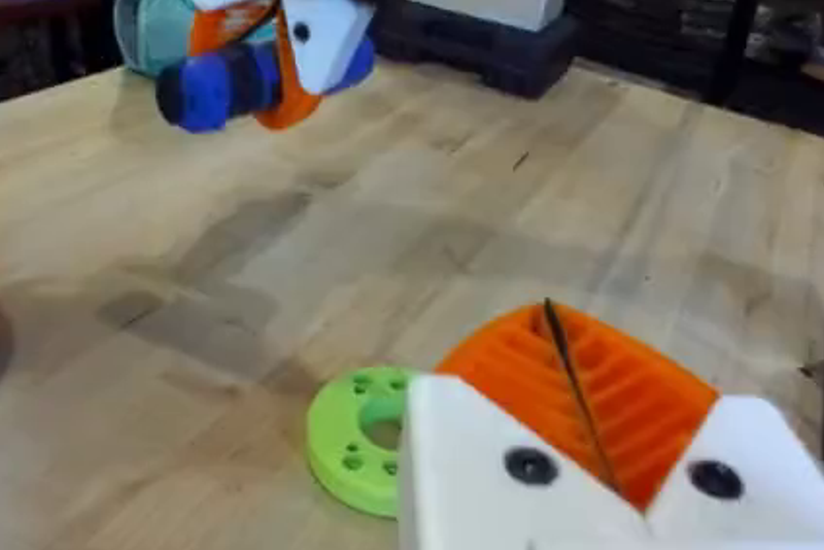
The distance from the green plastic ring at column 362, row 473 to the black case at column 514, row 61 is 0.640 m.
